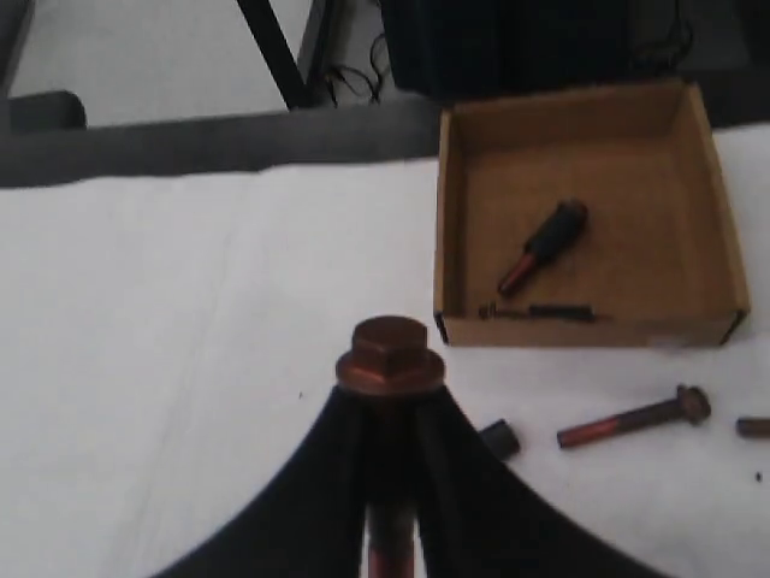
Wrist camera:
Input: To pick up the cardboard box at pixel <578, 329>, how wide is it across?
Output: It measures about 145 mm.
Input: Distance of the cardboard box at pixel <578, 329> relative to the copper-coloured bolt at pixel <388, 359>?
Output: Just about 215 mm.
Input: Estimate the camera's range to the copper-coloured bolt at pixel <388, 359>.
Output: Estimated at 100 mm.
